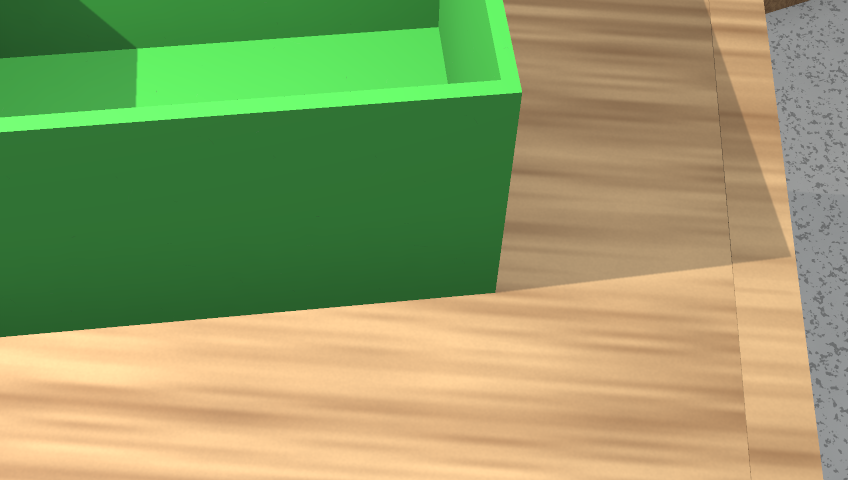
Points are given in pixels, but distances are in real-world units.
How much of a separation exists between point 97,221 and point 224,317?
0.155 feet

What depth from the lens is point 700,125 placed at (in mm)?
306

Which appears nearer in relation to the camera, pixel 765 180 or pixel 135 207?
pixel 135 207

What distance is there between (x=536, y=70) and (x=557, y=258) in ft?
0.201

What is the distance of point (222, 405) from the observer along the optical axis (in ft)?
0.850

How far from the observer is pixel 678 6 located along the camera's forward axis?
33.1 cm

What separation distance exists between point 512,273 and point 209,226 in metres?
0.078

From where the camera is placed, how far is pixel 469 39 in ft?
0.845

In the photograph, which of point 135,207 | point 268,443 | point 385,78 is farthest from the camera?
point 385,78

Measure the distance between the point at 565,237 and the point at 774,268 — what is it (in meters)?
0.051

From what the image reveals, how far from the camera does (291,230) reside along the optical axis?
9.64 inches

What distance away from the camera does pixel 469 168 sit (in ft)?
0.767

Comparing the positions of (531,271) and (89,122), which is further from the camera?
(531,271)

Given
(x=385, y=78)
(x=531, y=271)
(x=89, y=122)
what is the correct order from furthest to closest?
(x=385, y=78)
(x=531, y=271)
(x=89, y=122)

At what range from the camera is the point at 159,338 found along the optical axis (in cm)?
26.8

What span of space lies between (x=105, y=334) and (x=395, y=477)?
76 millimetres

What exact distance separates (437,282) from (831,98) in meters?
1.462

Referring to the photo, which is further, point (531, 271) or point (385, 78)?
point (385, 78)

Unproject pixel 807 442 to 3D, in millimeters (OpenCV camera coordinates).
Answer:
(85, 45, 256)

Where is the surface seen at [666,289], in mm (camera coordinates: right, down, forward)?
(58, 12, 278)

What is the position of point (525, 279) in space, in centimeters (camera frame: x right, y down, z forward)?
(2.4, 1.0, 27.9)

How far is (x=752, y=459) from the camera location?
0.254m

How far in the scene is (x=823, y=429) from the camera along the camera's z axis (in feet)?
4.350
